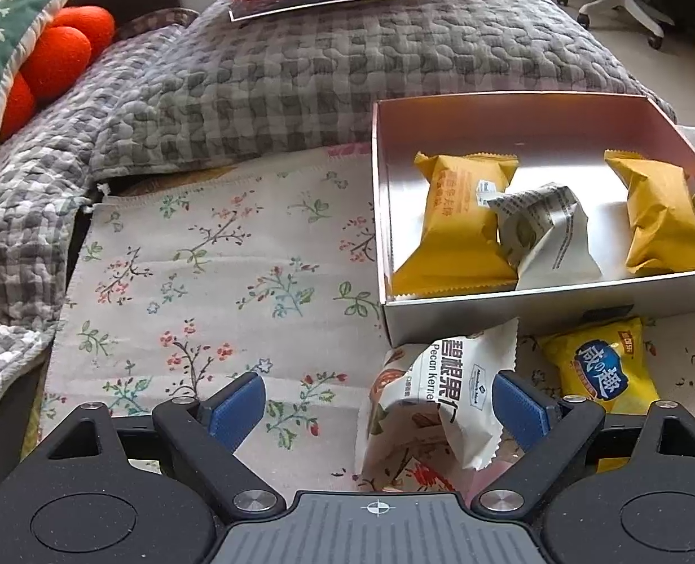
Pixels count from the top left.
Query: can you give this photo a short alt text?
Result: a gripper reaches toward a white packet in front of an open box with more packets inside.
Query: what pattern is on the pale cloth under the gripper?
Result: small flowers with leafy stems
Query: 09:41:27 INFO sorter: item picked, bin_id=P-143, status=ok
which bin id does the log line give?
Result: the log line gives the bin id as P-143.
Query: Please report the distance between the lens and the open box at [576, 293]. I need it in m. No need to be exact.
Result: 0.19
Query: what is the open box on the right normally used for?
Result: it's normally used for holding and carrying small things.
